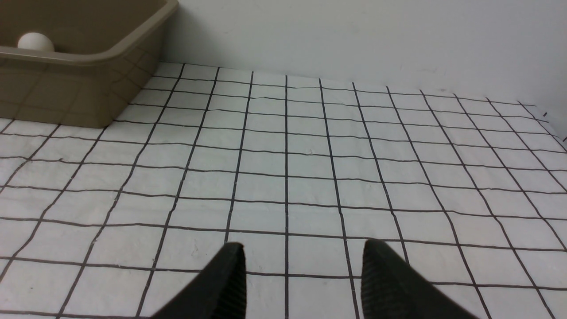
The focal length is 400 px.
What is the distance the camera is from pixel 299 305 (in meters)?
0.277

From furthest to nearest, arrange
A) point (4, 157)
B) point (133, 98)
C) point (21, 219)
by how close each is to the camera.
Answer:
point (133, 98), point (4, 157), point (21, 219)

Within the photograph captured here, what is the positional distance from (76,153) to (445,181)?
36.7 centimetres

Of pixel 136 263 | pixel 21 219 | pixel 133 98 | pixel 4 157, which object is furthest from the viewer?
pixel 133 98

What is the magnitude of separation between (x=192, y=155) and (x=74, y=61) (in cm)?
13.1

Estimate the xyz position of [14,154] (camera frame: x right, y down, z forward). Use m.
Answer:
(-0.262, -0.012, 0.381)

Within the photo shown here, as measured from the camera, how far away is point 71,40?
55.4 cm

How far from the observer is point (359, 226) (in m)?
0.347

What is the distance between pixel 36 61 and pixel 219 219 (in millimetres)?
219

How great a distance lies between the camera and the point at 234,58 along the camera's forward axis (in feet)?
1.892

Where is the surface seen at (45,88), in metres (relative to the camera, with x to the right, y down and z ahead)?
(-0.238, -0.075, 0.389)

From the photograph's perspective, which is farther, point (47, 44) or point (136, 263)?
point (47, 44)

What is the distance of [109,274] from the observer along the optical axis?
283 millimetres

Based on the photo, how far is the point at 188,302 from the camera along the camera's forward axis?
0.269 feet

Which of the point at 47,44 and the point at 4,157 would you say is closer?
the point at 4,157

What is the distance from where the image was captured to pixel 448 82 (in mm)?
580

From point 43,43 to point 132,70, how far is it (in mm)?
166

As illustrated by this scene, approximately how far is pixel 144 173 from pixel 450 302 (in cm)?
34.0

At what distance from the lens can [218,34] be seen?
0.558m

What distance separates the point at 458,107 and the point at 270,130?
0.893 ft

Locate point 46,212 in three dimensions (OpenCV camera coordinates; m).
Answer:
(-0.197, 0.037, 0.324)

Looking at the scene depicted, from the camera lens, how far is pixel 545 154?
1.553 ft

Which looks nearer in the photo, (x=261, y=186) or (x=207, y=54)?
(x=261, y=186)
